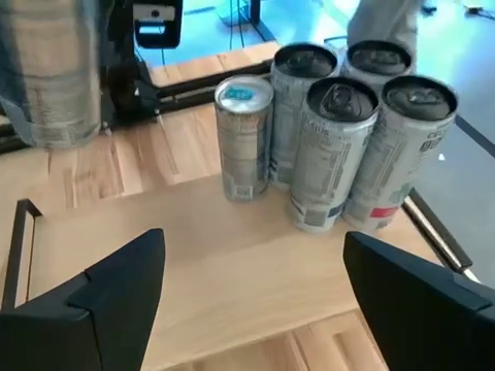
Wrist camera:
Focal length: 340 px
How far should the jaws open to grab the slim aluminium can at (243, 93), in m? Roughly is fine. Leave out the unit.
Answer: 0.05
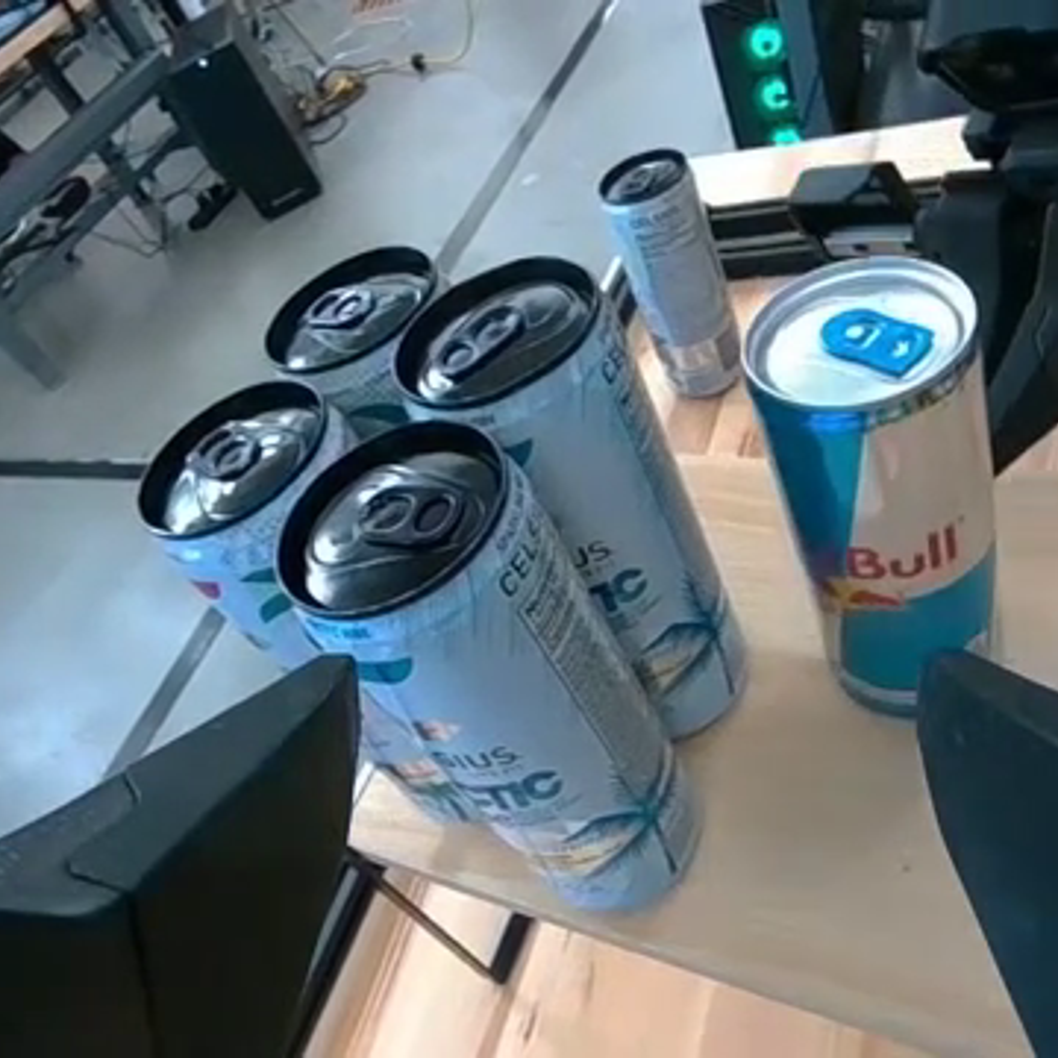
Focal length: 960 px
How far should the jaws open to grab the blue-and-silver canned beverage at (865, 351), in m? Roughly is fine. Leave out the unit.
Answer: 0.05
